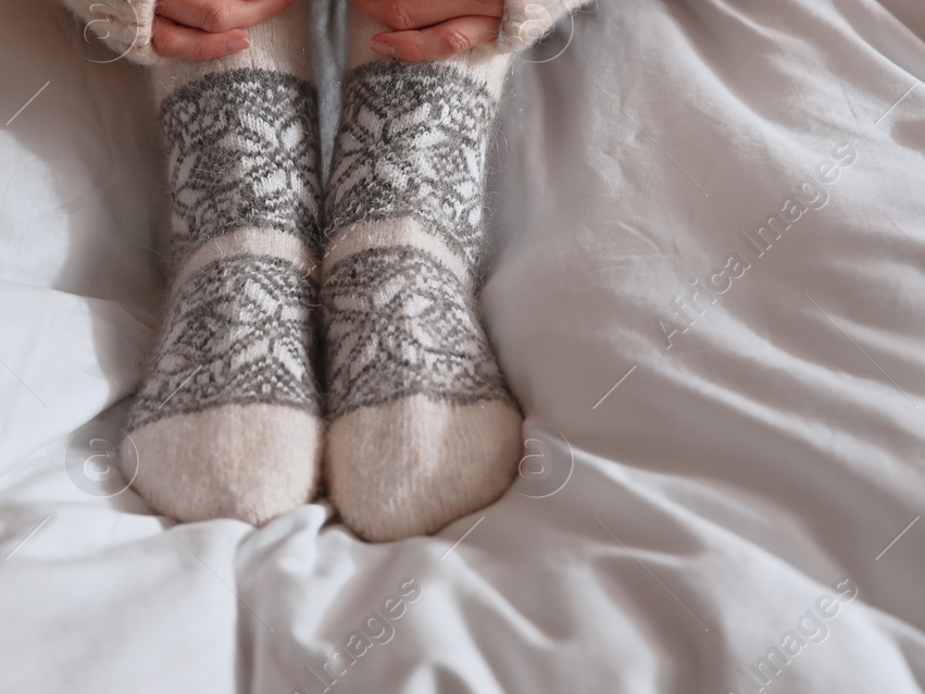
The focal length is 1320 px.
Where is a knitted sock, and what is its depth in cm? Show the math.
Location: (237, 287)
Edges: (221, 517), (258, 26)
Span in the image = √((258 − 221)² + (517 − 26)²) = 492 px
Physical span ≈ 24.0 cm
Distance from the camera = focal length × physical span / span in the image = 1320 × 24.0 / 492 = 64.4 cm
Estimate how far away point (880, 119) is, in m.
0.623
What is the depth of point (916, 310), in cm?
54.4
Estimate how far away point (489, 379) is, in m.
0.620
